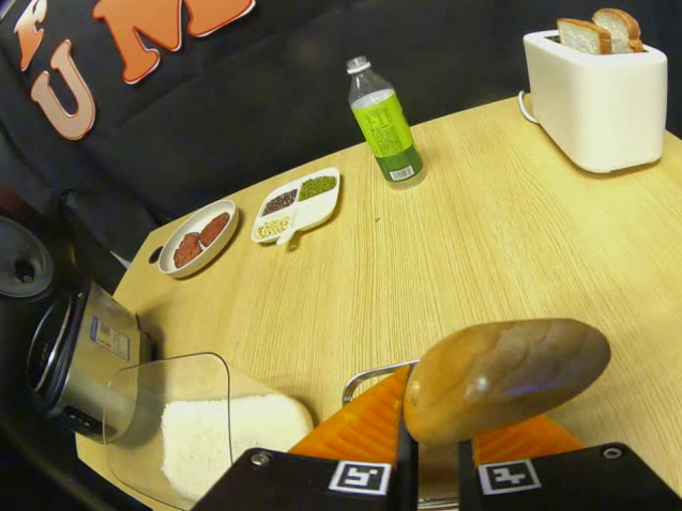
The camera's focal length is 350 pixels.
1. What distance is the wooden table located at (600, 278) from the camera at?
231 mm
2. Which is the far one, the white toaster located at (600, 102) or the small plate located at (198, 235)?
the small plate
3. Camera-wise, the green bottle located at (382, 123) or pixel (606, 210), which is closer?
pixel (606, 210)
